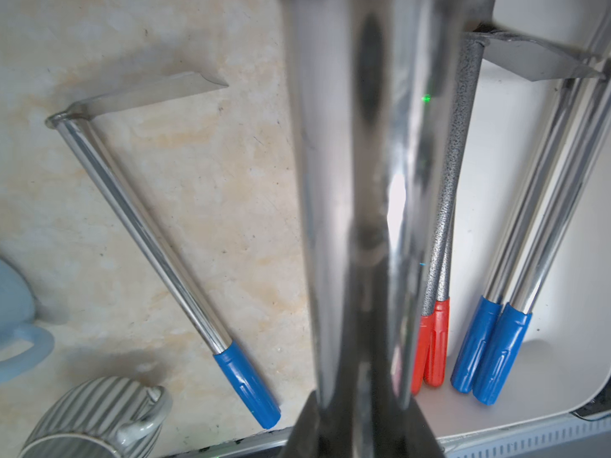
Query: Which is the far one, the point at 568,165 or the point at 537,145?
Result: point at 537,145
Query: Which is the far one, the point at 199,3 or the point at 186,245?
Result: point at 186,245
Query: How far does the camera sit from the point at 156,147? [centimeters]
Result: 28.8
